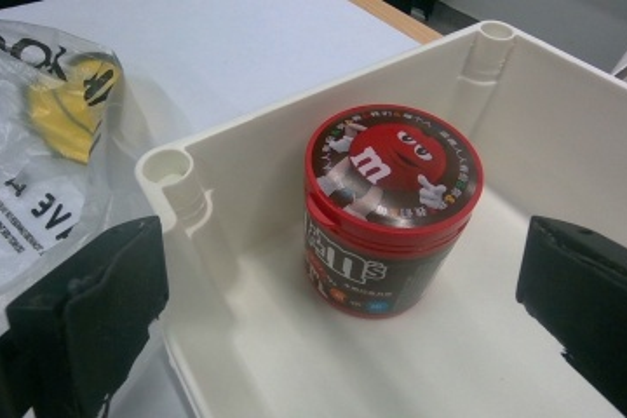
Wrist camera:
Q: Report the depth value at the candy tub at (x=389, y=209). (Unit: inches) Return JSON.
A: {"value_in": 4.8}
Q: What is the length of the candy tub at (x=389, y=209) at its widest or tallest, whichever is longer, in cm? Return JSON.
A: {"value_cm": 9.0}
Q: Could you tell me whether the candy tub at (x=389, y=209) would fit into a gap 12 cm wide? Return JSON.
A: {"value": true}
